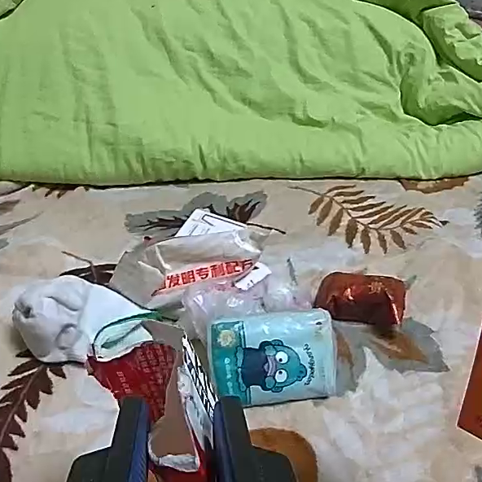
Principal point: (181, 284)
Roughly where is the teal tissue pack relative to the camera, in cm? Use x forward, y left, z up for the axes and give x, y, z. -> (29.5, -5.7, -4.7)
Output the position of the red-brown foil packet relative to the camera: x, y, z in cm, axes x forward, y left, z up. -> (35.4, -13.2, -1.1)
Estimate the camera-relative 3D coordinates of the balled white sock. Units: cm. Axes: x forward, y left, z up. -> (32.6, 7.9, -2.4)
